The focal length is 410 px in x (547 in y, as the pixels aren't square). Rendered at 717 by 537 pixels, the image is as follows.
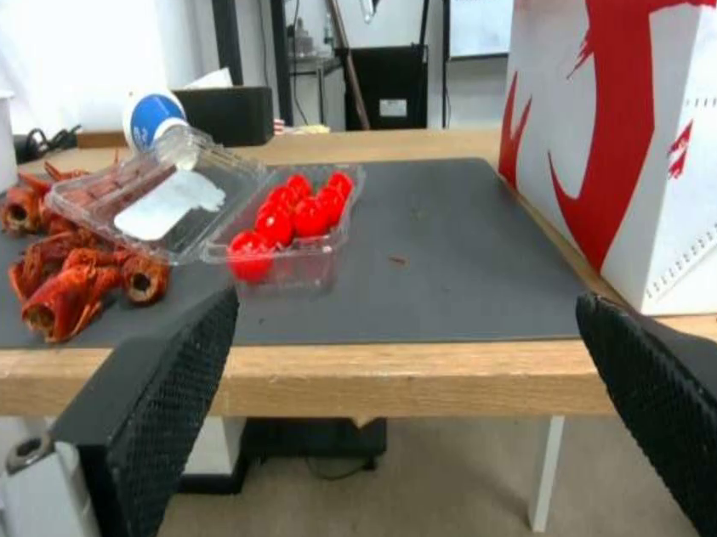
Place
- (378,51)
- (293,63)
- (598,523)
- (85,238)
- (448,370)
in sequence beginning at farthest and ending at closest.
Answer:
(378,51) → (293,63) → (598,523) → (85,238) → (448,370)

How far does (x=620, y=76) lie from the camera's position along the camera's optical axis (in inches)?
9.92

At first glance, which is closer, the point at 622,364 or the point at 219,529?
the point at 622,364

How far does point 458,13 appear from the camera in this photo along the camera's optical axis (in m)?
2.397

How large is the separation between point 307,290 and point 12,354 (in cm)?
18.5

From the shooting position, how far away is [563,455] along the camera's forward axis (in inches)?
47.79

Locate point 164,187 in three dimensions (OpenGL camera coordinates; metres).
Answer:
(-0.174, 0.055, -0.379)

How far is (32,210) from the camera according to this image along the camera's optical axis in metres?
0.417

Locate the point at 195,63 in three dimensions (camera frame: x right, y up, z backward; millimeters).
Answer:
(-363, 342, -938)

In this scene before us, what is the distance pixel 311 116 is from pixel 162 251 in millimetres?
1644

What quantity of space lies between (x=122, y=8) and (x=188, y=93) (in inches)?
7.27

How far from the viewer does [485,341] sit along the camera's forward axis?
24.0 centimetres

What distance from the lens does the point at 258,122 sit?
2.483 feet

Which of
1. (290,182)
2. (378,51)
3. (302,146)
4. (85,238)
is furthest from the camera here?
(378,51)

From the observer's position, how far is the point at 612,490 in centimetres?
111.1

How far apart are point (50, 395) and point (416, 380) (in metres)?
0.214

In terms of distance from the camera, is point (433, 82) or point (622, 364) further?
point (433, 82)

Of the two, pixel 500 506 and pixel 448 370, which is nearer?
pixel 448 370

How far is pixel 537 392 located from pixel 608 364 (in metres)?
0.120

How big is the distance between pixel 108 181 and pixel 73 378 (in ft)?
0.467

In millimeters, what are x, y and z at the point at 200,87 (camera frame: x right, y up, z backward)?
(-287, 247, -766)

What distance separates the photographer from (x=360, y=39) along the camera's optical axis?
2640 mm

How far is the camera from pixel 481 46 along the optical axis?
2.427 metres
